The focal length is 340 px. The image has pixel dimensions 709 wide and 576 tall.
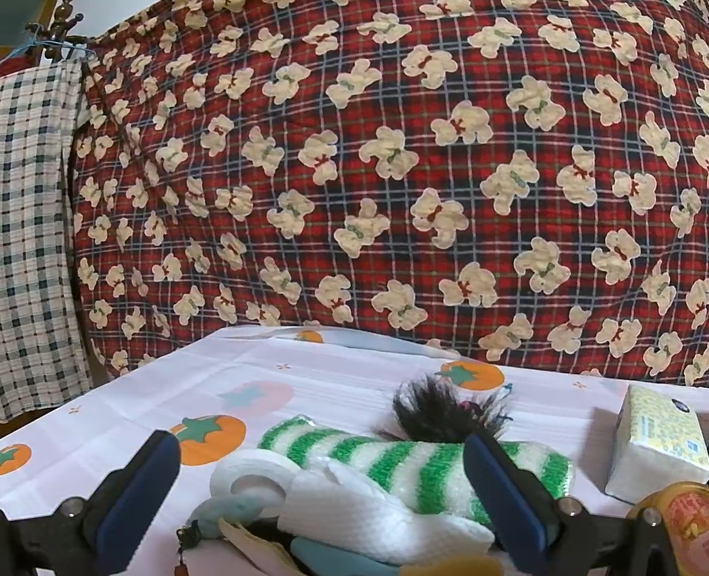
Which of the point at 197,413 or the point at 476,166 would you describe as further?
the point at 476,166

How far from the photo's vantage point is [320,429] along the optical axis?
0.214m

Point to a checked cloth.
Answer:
[13, 245]

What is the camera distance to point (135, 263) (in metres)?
0.650

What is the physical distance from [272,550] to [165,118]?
692 mm

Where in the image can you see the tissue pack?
(657, 441)

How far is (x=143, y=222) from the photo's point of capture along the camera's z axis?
64.0cm

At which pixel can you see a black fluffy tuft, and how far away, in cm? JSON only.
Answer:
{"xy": [434, 407], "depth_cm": 22.9}

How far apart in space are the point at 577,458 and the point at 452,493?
19.6 cm

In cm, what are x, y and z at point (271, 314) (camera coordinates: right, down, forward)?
(-14.3, 4.5, 57.7)

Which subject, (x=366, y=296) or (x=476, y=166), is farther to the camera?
(x=366, y=296)

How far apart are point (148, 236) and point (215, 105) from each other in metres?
0.329

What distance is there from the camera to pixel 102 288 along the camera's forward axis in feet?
2.196

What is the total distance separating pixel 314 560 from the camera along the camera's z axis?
0.121m

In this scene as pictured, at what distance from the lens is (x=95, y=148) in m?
0.631

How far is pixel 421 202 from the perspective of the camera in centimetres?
41.9

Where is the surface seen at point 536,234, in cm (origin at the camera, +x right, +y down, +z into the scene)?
(22.9, -7.3, 38.3)

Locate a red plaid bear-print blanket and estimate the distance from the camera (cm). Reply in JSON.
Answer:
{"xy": [414, 150], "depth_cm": 40.6}

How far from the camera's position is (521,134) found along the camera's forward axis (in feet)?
1.171

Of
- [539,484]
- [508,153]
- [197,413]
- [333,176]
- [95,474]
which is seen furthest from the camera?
[333,176]

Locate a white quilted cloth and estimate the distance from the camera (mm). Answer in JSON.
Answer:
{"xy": [364, 513], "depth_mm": 130}

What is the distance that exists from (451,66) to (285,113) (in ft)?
0.791
